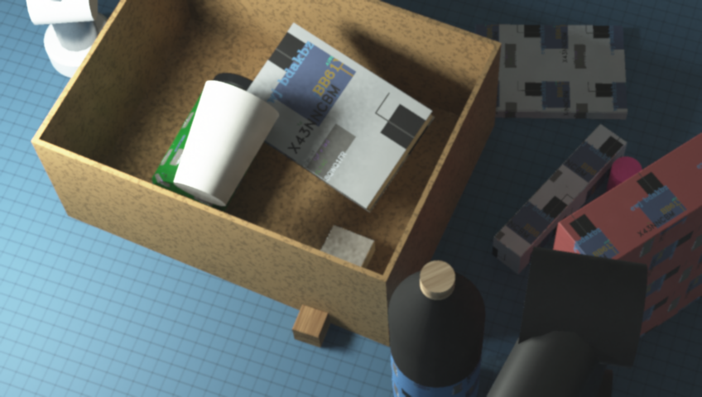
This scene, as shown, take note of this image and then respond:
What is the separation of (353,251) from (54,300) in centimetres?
33.5

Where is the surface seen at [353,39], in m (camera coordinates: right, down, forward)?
(0.002, -0.180, 1.601)

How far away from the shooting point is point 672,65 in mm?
1665

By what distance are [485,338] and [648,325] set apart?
0.564ft

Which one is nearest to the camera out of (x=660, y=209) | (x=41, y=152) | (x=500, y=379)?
(x=500, y=379)

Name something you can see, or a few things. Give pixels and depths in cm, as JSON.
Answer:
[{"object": "block", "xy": [311, 326], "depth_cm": 150.0}, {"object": "book", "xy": [338, 117], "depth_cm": 150.7}]

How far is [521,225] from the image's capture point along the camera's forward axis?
1527 mm

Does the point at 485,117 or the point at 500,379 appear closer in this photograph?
the point at 500,379

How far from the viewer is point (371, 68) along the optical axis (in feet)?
5.376

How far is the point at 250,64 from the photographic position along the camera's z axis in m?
1.690

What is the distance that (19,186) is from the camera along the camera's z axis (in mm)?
1630

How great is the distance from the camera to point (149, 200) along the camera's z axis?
1456 mm

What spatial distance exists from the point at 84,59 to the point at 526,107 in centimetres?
50.3

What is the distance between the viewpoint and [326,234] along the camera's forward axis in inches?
62.20

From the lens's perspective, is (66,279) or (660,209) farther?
(66,279)

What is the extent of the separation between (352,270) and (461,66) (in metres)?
0.300

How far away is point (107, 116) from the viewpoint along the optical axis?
159.8 cm

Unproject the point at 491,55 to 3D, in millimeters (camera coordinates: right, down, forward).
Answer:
(147, -149, 1481)
